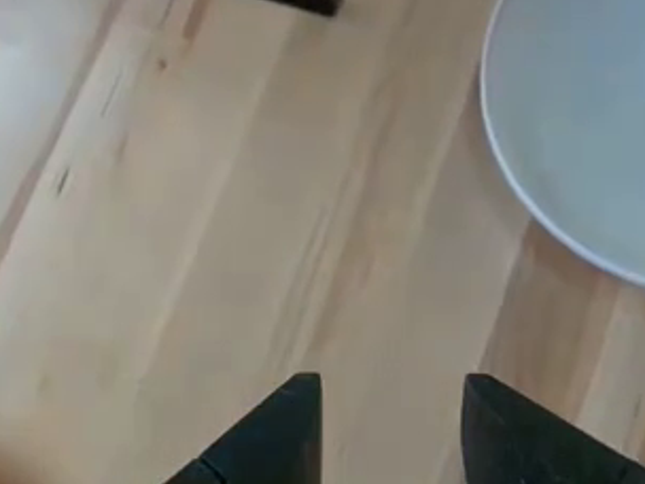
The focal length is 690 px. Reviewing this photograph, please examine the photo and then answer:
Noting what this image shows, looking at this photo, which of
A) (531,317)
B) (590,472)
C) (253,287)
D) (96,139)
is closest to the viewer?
(590,472)

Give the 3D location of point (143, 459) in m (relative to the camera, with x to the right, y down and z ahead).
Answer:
(-0.078, 0.094, 0.293)

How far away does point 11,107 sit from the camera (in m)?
0.35

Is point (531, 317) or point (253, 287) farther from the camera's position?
point (253, 287)

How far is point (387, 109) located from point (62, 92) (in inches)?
6.34

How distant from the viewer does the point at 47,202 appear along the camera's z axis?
0.33m

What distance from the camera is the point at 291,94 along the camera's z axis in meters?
0.33

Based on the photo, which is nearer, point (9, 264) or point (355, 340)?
point (355, 340)

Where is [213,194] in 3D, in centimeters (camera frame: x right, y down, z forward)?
(-5.0, -2.2, 32.2)

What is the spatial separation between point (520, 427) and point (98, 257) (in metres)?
0.27

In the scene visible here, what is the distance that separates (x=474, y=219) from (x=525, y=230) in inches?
0.88

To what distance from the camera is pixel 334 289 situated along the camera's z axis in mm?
302

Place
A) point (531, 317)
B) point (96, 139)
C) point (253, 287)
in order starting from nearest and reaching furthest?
point (531, 317) < point (253, 287) < point (96, 139)

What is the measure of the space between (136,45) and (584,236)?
231mm

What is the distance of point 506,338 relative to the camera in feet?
0.94

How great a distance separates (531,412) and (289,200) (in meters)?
0.23

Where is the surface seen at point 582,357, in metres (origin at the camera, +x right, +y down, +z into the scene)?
(0.108, 0.048, 0.279)

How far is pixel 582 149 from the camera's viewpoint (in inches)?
11.83

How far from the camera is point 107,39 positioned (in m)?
0.35

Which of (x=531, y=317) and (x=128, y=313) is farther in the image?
(x=128, y=313)

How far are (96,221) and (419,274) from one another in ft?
0.50

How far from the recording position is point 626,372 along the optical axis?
0.902 feet

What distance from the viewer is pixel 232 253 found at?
12.31 inches
